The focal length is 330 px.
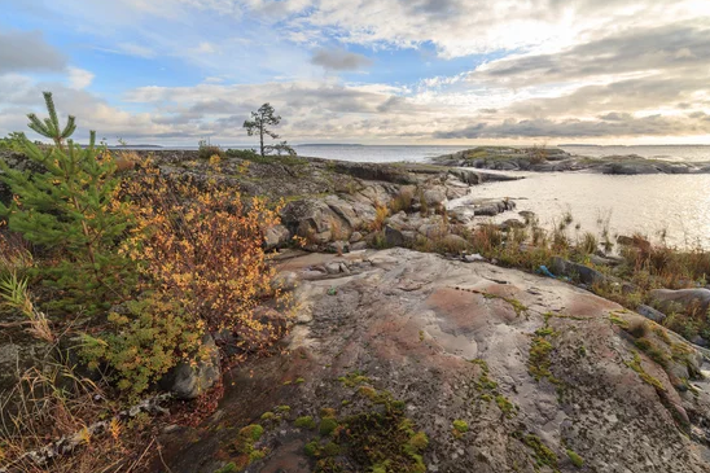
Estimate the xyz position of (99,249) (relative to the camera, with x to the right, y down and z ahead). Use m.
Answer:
(-4.49, 0.23, 5.65)

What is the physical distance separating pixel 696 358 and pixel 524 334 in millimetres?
2531

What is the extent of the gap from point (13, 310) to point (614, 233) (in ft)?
57.6

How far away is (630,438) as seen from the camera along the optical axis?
357cm

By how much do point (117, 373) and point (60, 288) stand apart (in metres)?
2.14

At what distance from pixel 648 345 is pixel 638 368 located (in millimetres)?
742

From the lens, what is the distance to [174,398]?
4.33 m

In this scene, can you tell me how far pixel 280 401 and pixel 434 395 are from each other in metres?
1.88

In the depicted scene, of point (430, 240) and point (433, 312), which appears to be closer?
point (433, 312)

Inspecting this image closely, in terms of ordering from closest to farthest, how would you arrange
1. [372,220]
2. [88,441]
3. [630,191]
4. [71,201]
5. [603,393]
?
[88,441] → [603,393] → [71,201] → [372,220] → [630,191]

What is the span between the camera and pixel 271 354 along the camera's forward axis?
5192 millimetres

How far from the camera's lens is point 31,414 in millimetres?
3606

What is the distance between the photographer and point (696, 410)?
13.5 ft

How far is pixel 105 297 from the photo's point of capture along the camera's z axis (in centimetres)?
557

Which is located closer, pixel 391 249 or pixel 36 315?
pixel 36 315

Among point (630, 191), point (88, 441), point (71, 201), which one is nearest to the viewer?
point (88, 441)

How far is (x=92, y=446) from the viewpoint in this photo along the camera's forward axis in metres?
3.43

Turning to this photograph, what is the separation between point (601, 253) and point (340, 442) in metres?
11.3

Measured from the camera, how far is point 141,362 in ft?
14.1

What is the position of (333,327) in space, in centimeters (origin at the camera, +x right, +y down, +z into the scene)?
(-39, 163, 592)

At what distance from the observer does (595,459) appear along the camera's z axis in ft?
11.0

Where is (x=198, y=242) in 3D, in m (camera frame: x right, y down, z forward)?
(-2.87, 0.12, 5.95)

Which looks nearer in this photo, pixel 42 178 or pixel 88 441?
pixel 88 441
